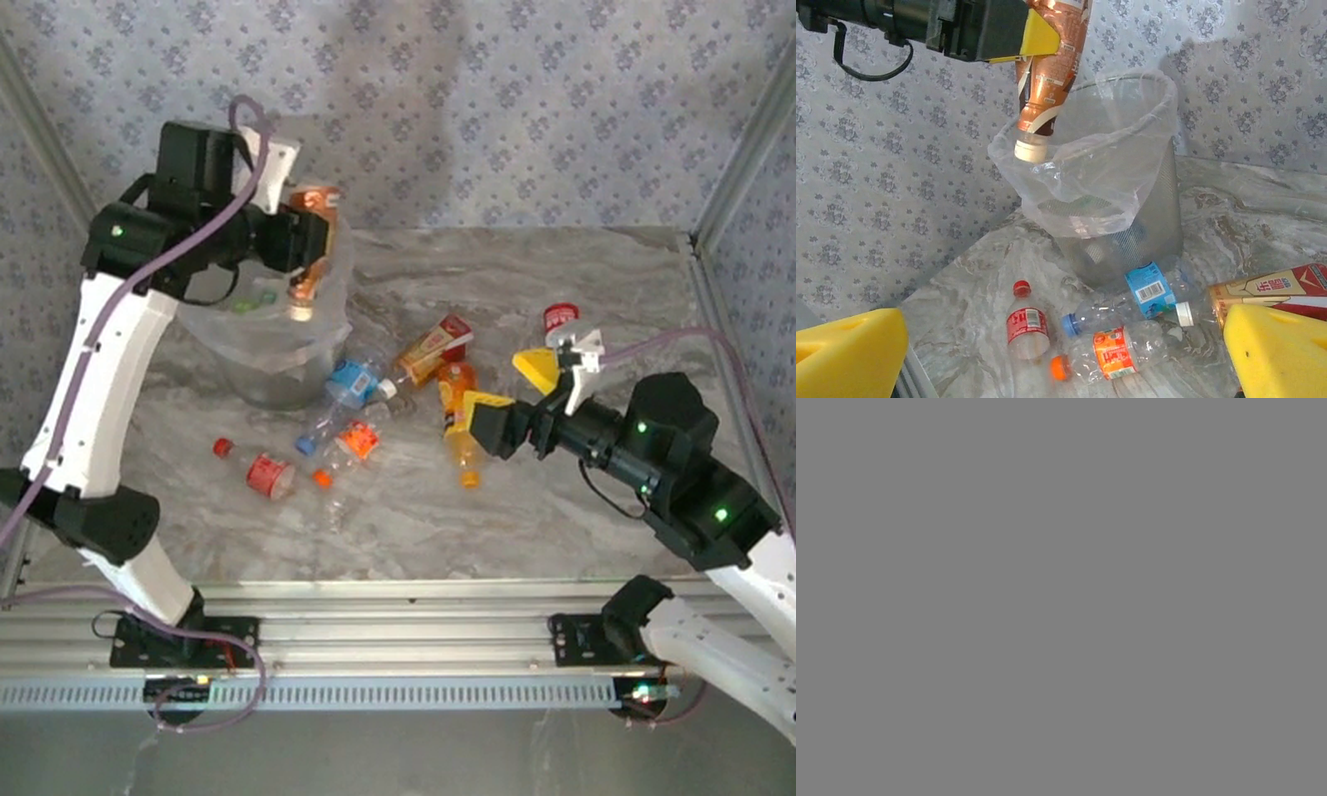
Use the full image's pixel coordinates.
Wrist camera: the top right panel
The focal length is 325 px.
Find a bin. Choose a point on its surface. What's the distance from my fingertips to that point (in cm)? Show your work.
Where the fingertips would meet: pixel (1066, 321), depth ≈ 9.3 cm
Bin: pixel (1153, 200), depth ≈ 44.4 cm
Ahead = object depth - fingertip depth = 44.4 - 9.3 = 35.1 cm
Right of the fingertips ≈ 12.3 cm
Down from the fingertips ≈ -3.4 cm
Total distance = √(ahead² + right² + down²) = √(35.1² + 12.3² + (-3.4)²) = 37.3 cm
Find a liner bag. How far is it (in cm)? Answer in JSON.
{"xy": [1070, 191], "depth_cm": 36.4}
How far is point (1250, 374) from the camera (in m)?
0.083
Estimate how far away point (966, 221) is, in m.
0.845
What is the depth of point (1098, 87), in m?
0.568
